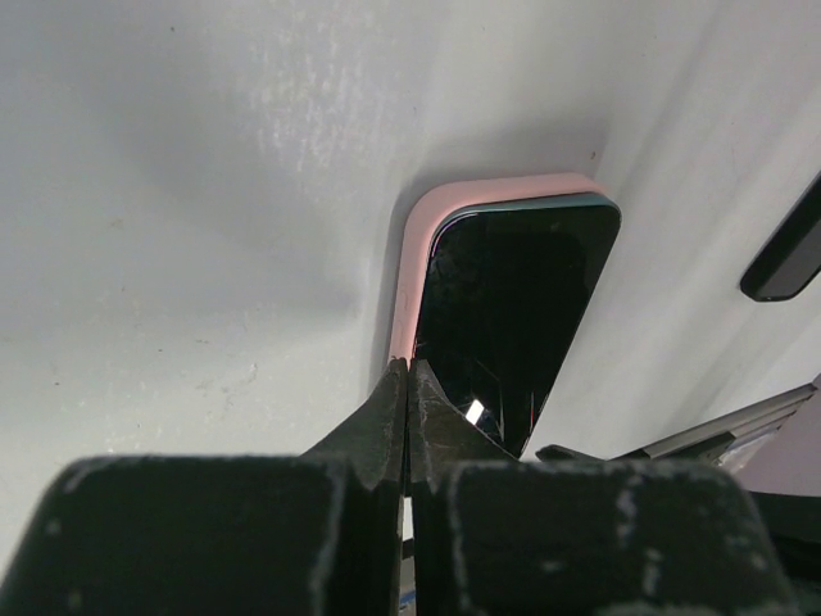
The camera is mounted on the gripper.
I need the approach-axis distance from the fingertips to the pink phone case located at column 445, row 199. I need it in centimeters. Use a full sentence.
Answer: Moving straight along its axis, the tool tip reaches the level of the pink phone case located at column 445, row 199 after 2.7 centimeters.
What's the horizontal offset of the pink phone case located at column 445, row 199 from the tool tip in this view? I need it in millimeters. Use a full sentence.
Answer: The side offset from the fingertips to the pink phone case located at column 445, row 199 works out to 11 millimeters to the right.
